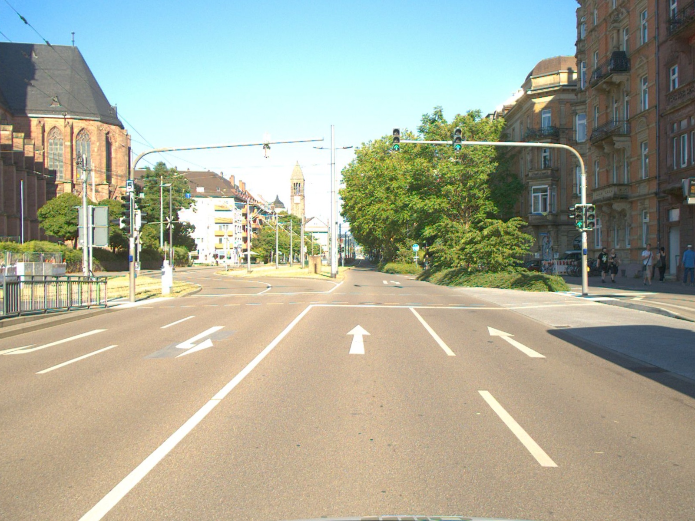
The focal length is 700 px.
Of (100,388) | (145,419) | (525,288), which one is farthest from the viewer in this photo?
(525,288)

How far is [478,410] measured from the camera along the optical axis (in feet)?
23.3

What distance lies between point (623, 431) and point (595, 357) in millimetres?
5054

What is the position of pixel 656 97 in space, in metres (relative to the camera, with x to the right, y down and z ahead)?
(16.72, -8.45, 37.26)

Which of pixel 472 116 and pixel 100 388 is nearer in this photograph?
pixel 100 388

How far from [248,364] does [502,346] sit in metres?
4.67

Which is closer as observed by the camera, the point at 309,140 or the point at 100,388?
the point at 100,388

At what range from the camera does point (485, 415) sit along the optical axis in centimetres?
680

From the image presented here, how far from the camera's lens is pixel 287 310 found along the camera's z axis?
19.8m

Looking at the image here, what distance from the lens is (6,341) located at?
14.5 meters

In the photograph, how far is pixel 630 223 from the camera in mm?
41786

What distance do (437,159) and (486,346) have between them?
2102 inches

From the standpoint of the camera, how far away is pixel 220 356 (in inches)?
434

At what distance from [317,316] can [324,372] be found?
8.11 meters

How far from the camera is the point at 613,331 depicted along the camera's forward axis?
14.4 metres

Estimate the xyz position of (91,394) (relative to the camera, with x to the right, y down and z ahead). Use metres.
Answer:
(-2.96, 1.48, 8.30)

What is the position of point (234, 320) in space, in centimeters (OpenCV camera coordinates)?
(-274, 140, 1726)

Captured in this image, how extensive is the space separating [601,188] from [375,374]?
1486 inches

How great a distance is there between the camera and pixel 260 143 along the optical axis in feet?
84.5

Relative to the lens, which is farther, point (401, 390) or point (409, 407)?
point (401, 390)

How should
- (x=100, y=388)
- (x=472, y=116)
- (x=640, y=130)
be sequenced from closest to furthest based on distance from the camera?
(x=100, y=388) < (x=640, y=130) < (x=472, y=116)

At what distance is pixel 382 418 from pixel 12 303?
1288 centimetres

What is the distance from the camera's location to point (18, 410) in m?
7.56
